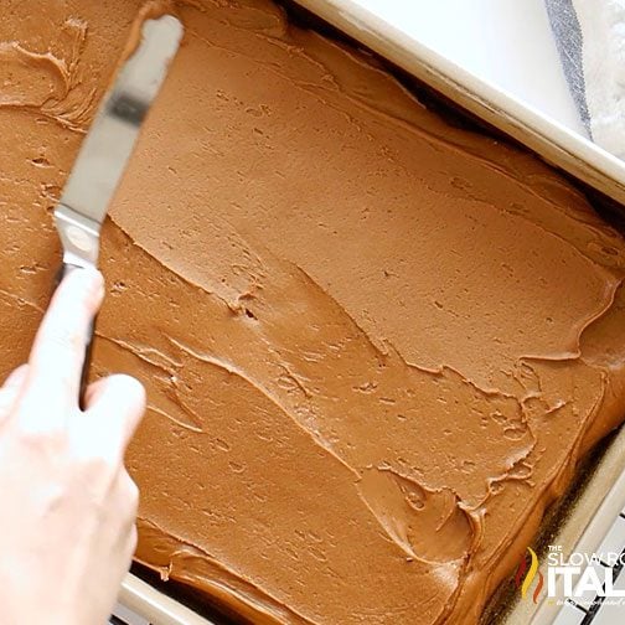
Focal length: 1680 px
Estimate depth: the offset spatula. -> 631 millimeters
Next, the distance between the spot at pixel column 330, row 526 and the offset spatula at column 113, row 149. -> 165 millimeters
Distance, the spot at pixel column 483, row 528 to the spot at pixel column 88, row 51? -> 236 millimeters
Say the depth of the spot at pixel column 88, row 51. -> 642 millimeters
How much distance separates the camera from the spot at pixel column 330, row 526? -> 639 millimeters
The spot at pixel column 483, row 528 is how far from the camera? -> 639 millimeters
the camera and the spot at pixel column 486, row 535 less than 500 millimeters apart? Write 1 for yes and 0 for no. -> 0
